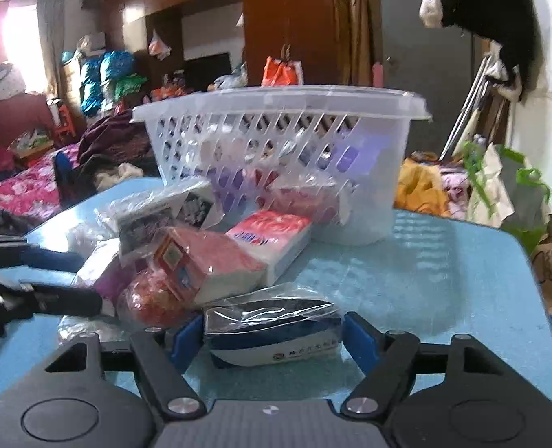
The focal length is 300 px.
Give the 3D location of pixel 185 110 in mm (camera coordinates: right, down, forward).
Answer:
(-79, -101, 245)

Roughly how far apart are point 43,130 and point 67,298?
127.84 inches

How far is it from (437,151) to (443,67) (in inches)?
28.80

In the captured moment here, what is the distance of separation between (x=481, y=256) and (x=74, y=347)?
0.976 feet

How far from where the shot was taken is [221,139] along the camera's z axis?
0.843 feet

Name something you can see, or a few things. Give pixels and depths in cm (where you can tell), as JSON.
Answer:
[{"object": "bagged blue-and-white packet", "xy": [275, 335], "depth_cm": 12.0}, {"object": "red box", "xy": [201, 266], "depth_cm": 15.4}, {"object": "red-and-white tissue pack", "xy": [275, 237], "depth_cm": 22.7}, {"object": "clear lattice basket", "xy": [279, 95]}]

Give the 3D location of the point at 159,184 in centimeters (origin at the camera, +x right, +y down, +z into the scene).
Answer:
(-18.0, -6.2, 44.5)

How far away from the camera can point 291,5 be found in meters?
1.93

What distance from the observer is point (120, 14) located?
250.5 centimetres

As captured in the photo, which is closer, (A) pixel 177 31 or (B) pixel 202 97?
(B) pixel 202 97

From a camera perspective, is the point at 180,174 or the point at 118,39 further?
the point at 118,39

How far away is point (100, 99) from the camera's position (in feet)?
8.74

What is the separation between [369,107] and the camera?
18.5cm

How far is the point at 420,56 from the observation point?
78.29 inches

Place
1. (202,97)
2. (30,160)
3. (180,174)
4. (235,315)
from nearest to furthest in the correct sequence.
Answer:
(235,315)
(202,97)
(180,174)
(30,160)

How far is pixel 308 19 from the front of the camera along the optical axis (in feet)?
6.40

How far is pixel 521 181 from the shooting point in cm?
51.0

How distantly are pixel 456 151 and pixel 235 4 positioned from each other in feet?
8.16
